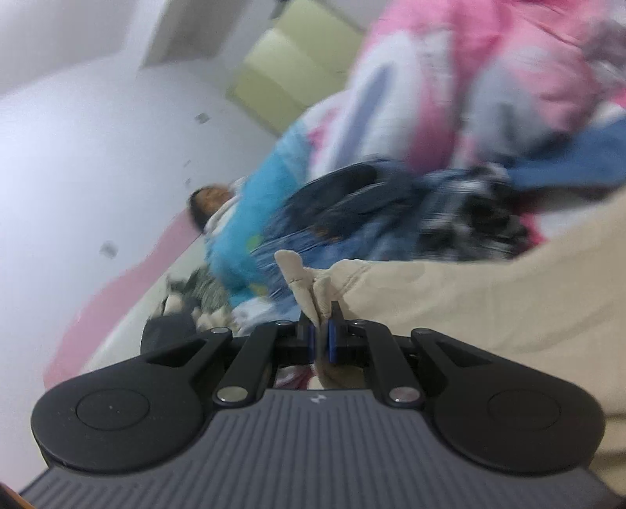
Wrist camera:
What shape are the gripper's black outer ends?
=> They are rounded.
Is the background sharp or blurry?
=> Somewhat blurry
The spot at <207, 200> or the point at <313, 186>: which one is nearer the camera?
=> point at <313, 186>
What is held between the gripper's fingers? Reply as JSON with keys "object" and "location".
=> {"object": "beige cloth", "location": "between the gripper's fingers"}
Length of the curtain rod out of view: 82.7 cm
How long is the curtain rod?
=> The curtain rod is 82.7 cm long.
